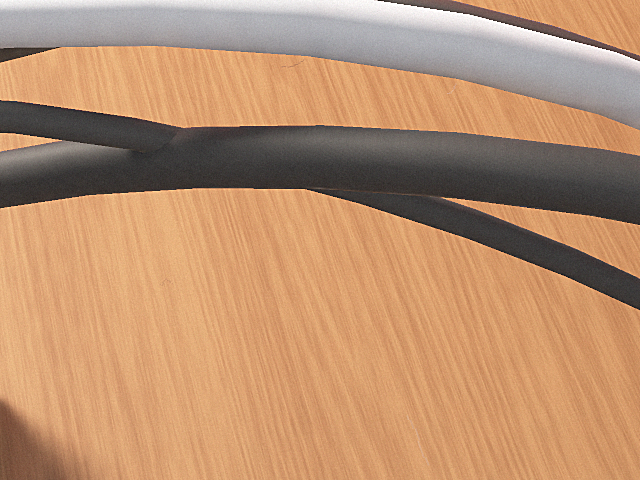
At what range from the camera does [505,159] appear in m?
0.25

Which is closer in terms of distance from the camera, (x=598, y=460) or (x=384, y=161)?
(x=384, y=161)

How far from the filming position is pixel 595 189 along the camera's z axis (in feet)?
0.82

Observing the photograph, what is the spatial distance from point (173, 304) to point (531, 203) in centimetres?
29.2

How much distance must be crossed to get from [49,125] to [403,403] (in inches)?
10.14

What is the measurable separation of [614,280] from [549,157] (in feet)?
0.20

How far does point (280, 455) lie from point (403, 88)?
17.6cm

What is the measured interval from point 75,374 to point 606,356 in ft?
0.60

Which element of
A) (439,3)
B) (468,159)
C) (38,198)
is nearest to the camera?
(468,159)

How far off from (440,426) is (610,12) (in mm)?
221

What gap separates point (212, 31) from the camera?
0.886 feet

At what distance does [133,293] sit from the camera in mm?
535

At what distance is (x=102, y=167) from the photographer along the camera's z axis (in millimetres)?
287

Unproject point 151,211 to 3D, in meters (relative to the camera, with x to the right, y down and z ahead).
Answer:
(-0.062, -0.010, 0.558)

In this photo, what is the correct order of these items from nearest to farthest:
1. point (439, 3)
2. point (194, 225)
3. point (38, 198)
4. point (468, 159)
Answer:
1. point (468, 159)
2. point (38, 198)
3. point (439, 3)
4. point (194, 225)

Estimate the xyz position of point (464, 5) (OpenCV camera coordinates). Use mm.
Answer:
(33, -53, 345)

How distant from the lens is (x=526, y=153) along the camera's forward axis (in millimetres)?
254

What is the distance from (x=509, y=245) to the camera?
0.976ft

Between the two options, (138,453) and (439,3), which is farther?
(138,453)

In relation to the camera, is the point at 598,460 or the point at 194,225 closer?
the point at 598,460

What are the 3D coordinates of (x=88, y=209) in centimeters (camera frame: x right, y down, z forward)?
(-8.5, -1.1, 55.8)

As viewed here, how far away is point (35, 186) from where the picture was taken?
0.30 metres

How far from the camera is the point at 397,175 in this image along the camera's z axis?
26.1 cm
